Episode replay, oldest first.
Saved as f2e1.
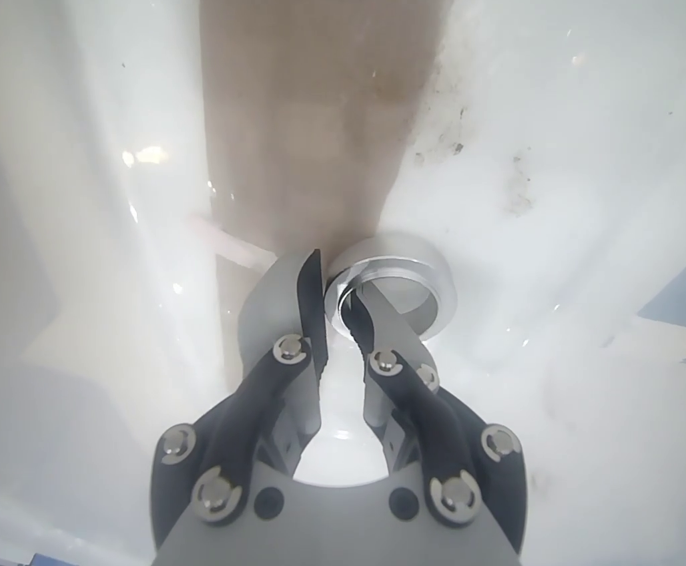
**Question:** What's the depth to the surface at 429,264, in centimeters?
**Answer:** 12.0

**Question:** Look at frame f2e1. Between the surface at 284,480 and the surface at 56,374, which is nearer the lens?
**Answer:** surface at 284,480

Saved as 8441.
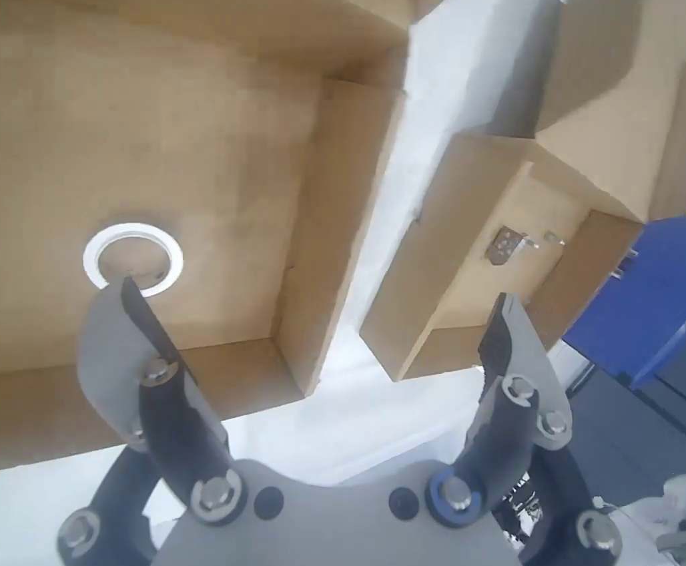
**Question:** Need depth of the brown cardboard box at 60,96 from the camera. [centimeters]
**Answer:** 13.4

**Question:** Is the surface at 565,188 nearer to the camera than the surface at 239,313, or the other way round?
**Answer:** surface at 239,313

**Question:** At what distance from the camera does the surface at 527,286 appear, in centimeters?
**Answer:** 46.0

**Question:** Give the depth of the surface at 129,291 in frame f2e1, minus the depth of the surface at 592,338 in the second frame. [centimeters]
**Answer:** -91.2

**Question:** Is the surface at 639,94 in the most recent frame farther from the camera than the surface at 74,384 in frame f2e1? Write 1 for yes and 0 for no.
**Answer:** 1

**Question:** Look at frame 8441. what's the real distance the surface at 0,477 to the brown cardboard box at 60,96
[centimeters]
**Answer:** 29.1

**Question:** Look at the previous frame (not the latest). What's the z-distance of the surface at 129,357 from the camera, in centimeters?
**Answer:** 20.5

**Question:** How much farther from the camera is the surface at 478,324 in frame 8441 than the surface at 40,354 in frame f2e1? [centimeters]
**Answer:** 24.5

